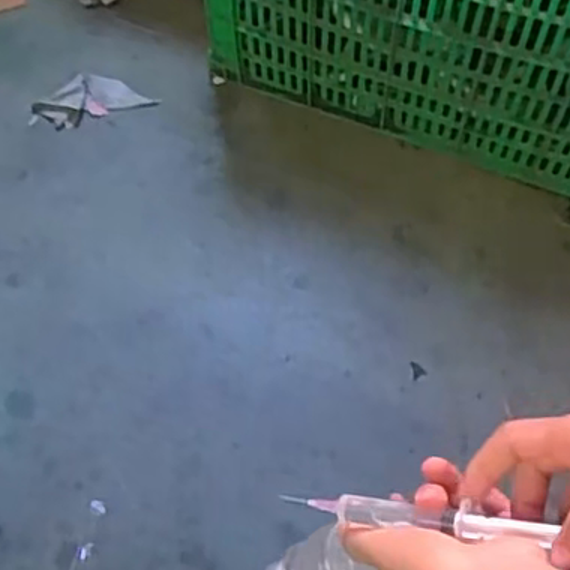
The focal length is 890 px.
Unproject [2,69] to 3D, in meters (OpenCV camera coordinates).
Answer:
(-0.421, -0.320, 1.344)

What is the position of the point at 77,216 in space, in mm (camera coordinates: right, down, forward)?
(-284, -93, 1222)

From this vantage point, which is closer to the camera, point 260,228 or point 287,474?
point 287,474

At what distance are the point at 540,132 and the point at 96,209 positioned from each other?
1.976ft

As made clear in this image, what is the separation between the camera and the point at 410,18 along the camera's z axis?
106.7 cm

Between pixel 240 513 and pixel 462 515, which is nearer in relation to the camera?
pixel 462 515

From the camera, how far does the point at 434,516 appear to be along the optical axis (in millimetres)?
486

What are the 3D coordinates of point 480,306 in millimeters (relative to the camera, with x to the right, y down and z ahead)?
(258, 29, 1166)

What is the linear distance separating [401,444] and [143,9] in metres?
0.772

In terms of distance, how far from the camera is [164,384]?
1110 millimetres

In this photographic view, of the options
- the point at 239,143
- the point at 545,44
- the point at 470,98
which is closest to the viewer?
the point at 545,44

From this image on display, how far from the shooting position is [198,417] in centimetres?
109.3

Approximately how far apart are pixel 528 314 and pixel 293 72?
469 mm

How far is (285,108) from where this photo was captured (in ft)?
4.306

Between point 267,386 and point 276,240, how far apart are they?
21.5cm

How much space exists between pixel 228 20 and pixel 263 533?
67.9cm

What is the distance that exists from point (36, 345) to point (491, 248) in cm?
61.4

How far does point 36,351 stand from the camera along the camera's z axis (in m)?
1.116

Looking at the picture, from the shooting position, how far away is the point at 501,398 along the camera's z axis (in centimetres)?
111.8

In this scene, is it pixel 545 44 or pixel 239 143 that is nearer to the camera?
pixel 545 44

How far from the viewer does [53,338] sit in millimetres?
1130

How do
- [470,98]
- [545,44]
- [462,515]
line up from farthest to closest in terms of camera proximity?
[470,98] > [545,44] > [462,515]

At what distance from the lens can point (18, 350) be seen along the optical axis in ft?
3.678
